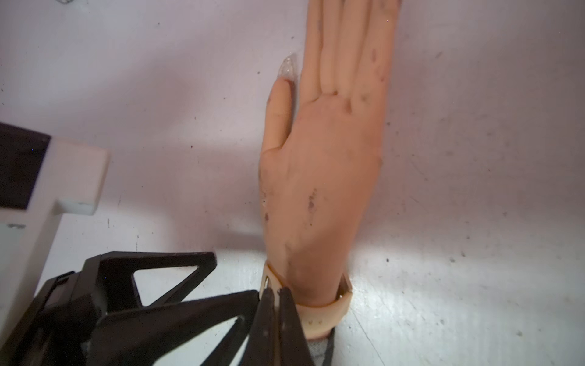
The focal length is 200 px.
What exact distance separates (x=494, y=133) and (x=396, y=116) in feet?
0.164

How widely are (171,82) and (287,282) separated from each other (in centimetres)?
19.8

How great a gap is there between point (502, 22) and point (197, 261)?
0.824 ft

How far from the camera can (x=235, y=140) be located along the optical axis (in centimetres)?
17.3

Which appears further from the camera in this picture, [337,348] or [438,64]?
[337,348]

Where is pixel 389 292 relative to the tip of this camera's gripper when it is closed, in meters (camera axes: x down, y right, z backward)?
(0.017, 0.069, -0.041)

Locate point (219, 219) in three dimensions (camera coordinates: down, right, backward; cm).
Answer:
(3.0, -5.8, -18.2)

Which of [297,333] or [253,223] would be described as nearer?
[297,333]

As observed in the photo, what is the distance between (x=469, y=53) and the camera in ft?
0.377

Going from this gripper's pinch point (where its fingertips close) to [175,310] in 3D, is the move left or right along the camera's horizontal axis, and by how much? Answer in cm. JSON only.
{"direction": "left", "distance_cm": 5.4}

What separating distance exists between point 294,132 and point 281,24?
0.296ft

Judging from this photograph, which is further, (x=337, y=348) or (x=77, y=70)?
(x=77, y=70)

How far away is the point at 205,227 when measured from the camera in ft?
0.619

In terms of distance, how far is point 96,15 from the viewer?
0.241m

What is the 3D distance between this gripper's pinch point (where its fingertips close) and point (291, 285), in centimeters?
2.2

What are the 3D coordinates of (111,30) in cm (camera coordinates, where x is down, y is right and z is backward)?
(-16.1, -19.7, -23.1)

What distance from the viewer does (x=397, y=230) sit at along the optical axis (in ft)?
0.433

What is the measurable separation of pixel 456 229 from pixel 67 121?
1.412ft

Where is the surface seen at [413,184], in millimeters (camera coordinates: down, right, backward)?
(1, 80, -127)

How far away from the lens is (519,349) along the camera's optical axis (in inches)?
4.42

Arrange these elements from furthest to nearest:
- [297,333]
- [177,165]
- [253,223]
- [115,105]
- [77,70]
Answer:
[77,70] → [115,105] → [177,165] → [253,223] → [297,333]

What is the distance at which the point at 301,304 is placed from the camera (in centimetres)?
11.8

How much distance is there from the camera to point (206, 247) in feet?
0.624

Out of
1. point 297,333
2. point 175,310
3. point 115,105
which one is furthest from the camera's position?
point 115,105

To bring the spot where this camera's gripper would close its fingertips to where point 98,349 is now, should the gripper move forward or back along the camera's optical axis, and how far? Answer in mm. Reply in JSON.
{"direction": "back", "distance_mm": 19}

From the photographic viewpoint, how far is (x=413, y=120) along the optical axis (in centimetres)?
12.6

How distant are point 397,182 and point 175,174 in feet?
0.624
